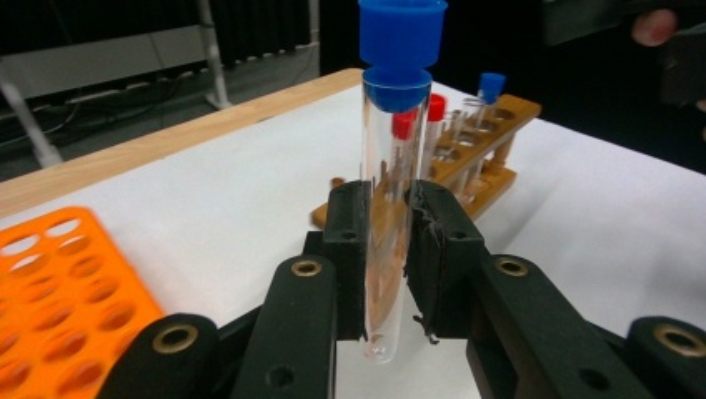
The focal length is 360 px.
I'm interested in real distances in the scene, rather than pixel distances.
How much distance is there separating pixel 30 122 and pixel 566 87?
1728 mm

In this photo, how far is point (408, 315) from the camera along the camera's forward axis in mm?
244

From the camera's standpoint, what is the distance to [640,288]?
27.3cm

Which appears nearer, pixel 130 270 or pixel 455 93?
pixel 130 270

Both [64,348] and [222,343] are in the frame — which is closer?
[222,343]

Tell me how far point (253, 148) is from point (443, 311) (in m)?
0.349

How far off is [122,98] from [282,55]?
1050 millimetres

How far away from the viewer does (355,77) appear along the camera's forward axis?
627 millimetres

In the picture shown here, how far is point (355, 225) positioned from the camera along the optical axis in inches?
3.26

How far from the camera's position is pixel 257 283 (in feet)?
0.847

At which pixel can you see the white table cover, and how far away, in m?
(207, 206), 0.320 m

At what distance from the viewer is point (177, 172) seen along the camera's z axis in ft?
1.171

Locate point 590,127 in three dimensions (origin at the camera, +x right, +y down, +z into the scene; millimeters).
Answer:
(564, -171, 846)

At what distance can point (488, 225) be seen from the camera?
0.319 metres

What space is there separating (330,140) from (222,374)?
1.216ft

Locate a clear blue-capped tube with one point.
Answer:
[395, 167]

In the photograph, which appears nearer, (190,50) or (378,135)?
(378,135)

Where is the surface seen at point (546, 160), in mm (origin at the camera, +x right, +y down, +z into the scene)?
(223, -45, 409)

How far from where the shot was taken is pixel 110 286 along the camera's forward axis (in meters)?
0.198
